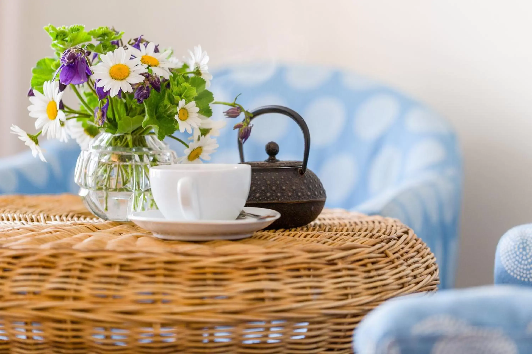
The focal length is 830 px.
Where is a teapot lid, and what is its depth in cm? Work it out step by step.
Pixel: (273, 160)
Endpoints: (243, 162), (302, 162)
Apparent size = 302 − 243 = 59 px
Real size ≈ 6.7 cm
Depth = focal length × real size ÷ apparent size = 830 × 6.7 ÷ 59 = 94.3 cm
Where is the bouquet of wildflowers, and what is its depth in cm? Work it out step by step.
Pixel: (119, 92)
Endpoints: (32, 80), (234, 106)
Apparent size = √((234 − 32)² + (106 − 80)²) = 204 px
Real size ≈ 22.2 cm
Depth = focal length × real size ÷ apparent size = 830 × 22.2 ÷ 204 = 90.3 cm
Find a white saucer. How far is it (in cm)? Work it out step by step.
Pixel: (202, 226)
Endpoints: (131, 220), (280, 215)
Apparent size = √((280 − 131)² + (220 − 215)²) = 149 px
Real size ≈ 14.4 cm
Depth = focal length × real size ÷ apparent size = 830 × 14.4 ÷ 149 = 80.2 cm
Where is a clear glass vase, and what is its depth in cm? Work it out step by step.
Pixel: (120, 173)
Endpoints: (86, 205), (157, 139)
Apparent size = √((157 − 86)² + (205 − 139)²) = 97 px
Real size ≈ 10.9 cm
Depth = focal length × real size ÷ apparent size = 830 × 10.9 ÷ 97 = 93.3 cm
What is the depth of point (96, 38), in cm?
91.8
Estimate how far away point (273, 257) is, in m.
0.75
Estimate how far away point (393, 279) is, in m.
0.79
